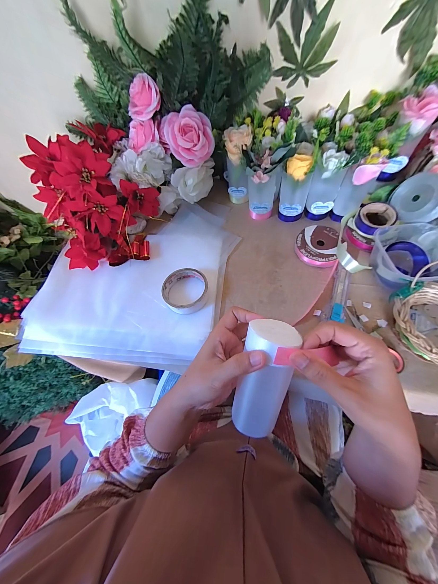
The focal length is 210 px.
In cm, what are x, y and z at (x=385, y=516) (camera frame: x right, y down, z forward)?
(17.1, 23.1, 21.9)

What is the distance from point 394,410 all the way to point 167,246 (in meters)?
0.442

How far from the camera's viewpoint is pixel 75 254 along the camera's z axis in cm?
46.5

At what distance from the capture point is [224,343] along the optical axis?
24.2cm

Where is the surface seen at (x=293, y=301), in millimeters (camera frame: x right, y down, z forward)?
(138, 17, 395)

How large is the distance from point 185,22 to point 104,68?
20.6cm

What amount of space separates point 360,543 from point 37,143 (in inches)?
30.88

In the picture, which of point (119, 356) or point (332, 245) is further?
point (332, 245)

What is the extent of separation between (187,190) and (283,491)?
54.9cm

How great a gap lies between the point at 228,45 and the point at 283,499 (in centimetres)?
72.2

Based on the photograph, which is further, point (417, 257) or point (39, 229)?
point (39, 229)

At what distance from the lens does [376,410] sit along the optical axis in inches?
6.81

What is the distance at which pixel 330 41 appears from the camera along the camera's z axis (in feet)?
1.150

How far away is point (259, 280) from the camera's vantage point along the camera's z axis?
0.421 metres

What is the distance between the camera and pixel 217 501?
0.804 ft

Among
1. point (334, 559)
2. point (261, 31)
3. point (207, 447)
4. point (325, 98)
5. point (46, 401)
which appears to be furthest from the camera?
point (46, 401)

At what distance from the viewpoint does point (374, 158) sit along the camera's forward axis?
1.207 ft

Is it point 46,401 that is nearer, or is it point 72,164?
point 72,164

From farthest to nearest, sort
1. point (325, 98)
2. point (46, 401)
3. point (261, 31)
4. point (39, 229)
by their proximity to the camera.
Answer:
point (39, 229)
point (46, 401)
point (325, 98)
point (261, 31)

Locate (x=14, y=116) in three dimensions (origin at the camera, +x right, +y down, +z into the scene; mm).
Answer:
(-637, -545, 662)

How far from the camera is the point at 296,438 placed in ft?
1.301

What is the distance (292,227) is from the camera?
488mm

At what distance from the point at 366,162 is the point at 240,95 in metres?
0.252
